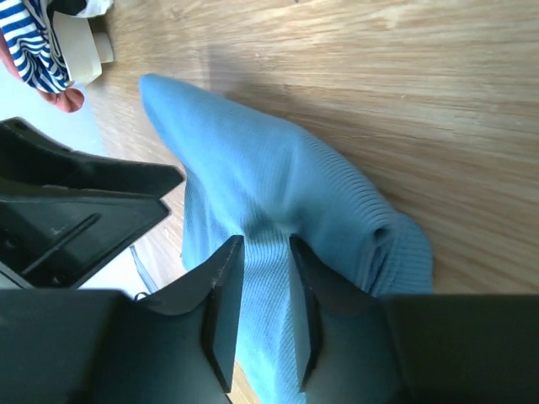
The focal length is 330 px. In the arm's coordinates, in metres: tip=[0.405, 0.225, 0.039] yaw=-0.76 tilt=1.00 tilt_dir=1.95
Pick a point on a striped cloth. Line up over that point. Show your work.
Striped cloth: pixel (25, 23)
Where the gripper would land: (264, 241)
Gap right in the picture ≈ -0.261 m
Gap up in the picture ≈ 0.083 m
Picture right, in the arm's axes = (cos(yaw), sin(yaw)) = (cos(-0.76), sin(-0.76)) = (0.725, -0.689)
Picture up, in the arm's axes = (-sin(yaw), cos(yaw)) = (0.689, 0.725)
Move = gap right * picture right + gap up * picture up = -0.261 * (0.725, -0.689) + 0.083 * (0.689, 0.725) = (-0.132, 0.240) m
Target = tip + move = (0.405, 0.225) + (-0.132, 0.240) = (0.273, 0.465) m
Length of the move = sqrt((-0.132)^2 + 0.240^2) = 0.274 m
Already lined up (within 0.02 m)? 0.274 >= 0.02, so no
